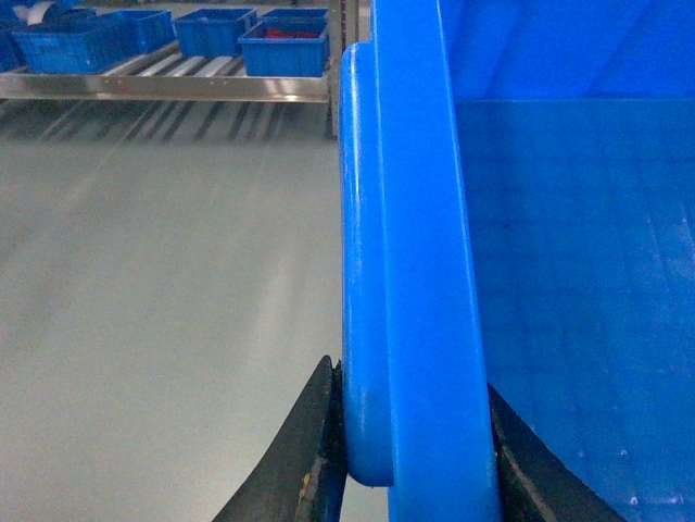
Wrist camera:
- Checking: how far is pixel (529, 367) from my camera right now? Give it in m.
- It's about 0.229 m away.
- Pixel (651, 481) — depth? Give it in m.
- That's 0.211 m.
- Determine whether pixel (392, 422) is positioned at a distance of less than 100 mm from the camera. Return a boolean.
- true
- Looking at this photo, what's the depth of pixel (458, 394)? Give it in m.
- 0.069 m from the camera.
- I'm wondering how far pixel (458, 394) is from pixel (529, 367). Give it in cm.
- I'd say 17.9 cm.
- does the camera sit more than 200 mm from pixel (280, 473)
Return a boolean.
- false
